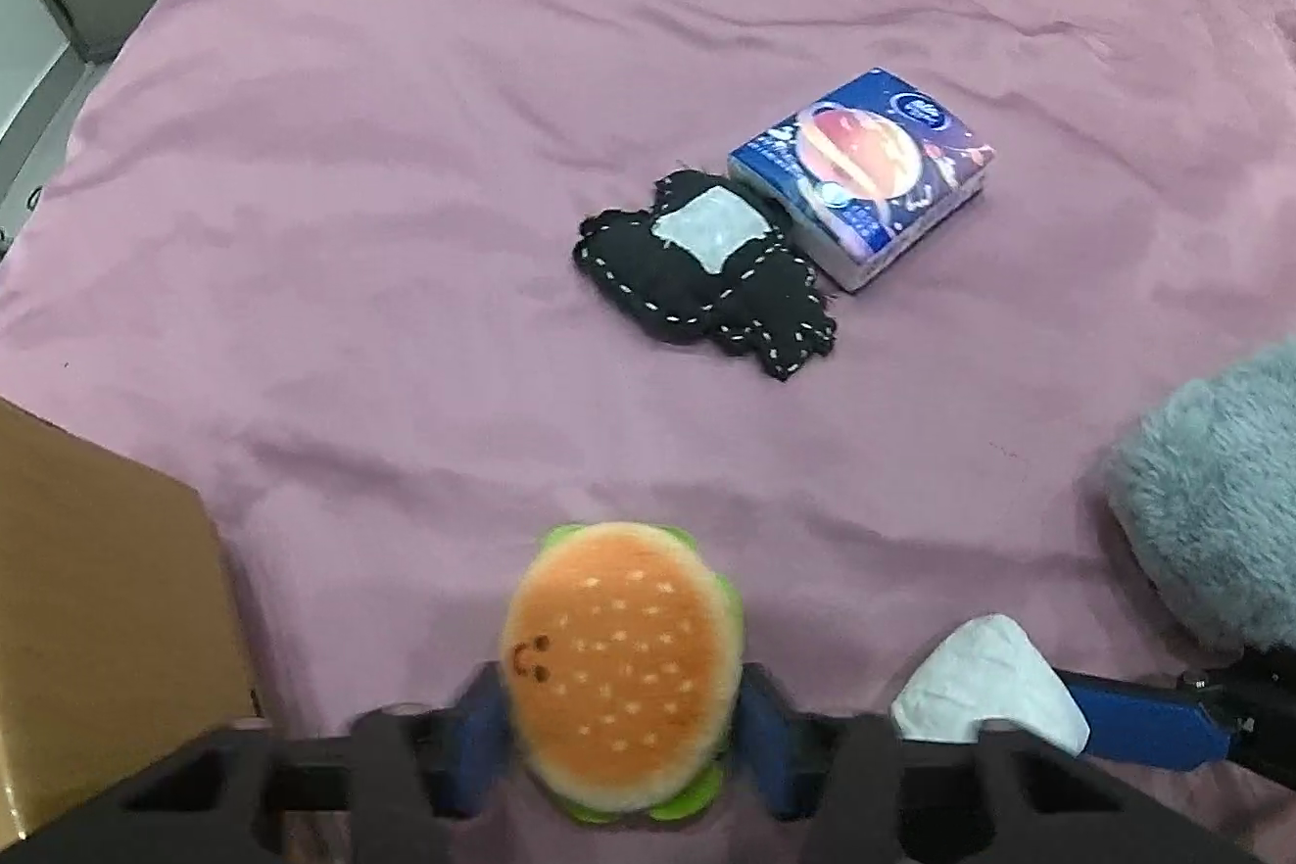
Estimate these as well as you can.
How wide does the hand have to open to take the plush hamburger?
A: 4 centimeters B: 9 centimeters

A

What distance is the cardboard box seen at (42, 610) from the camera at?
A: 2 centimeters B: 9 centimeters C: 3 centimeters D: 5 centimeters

B

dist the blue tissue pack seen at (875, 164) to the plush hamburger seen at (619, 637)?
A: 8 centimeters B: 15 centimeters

B

